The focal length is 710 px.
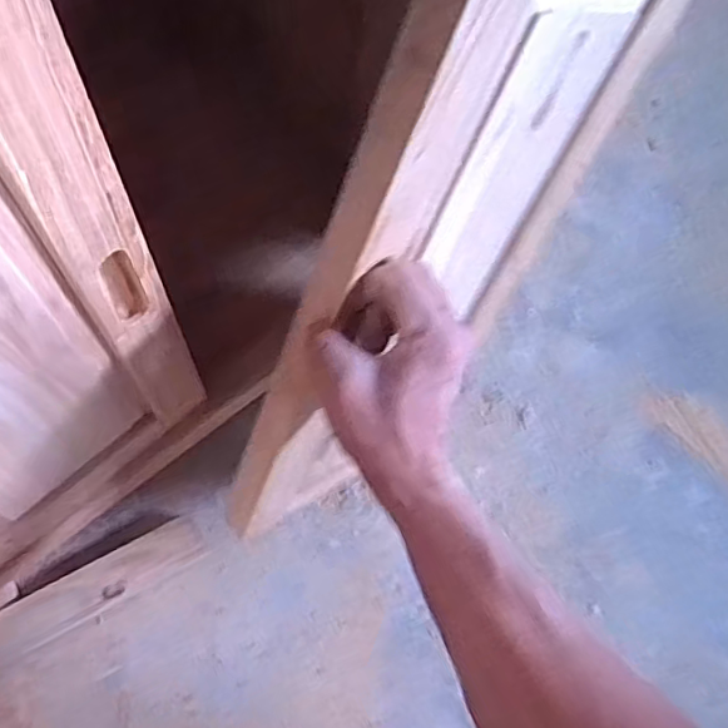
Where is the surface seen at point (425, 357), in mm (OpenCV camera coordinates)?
(31, -4, 384)

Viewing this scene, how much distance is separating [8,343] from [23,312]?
23 millimetres

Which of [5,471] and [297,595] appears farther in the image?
[297,595]

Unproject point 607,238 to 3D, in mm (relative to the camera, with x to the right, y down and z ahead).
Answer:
(266, -141, 832)

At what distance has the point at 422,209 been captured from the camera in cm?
40.4

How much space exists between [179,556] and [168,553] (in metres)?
0.01

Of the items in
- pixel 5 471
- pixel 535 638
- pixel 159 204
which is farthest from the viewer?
pixel 159 204

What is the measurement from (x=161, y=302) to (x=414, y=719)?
44.2 centimetres

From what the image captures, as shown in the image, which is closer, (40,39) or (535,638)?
(40,39)

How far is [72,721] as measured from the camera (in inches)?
24.21

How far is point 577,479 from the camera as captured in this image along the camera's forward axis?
73.4 cm

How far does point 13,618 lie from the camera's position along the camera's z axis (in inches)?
24.50

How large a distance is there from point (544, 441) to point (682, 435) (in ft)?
0.44

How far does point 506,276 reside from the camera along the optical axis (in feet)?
1.95

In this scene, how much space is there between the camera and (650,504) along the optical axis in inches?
28.62

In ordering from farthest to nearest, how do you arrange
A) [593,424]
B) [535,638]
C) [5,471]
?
[593,424], [5,471], [535,638]

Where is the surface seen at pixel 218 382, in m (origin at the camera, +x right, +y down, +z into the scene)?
(-0.194, 0.024, 0.925)

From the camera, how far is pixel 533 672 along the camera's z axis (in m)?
0.37

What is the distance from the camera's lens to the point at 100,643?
0.63 metres

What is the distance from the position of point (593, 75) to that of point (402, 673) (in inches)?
20.03

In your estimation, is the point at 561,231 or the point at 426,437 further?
the point at 561,231

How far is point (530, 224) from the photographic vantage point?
554 mm

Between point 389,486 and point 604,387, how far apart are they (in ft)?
1.43
